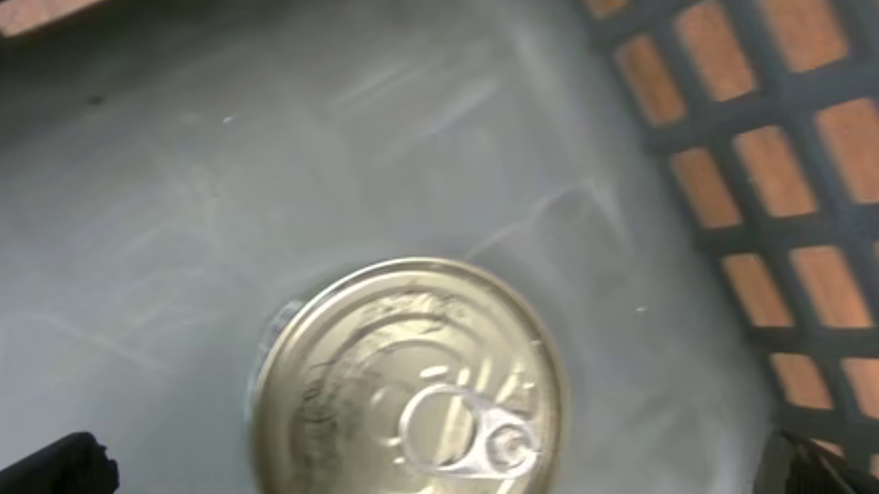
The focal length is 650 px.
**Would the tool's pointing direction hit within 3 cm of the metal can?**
no

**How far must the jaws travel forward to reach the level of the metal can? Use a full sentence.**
Projected onto the approach axis, the distance from the fingertips to the metal can comes to 6.7 cm.

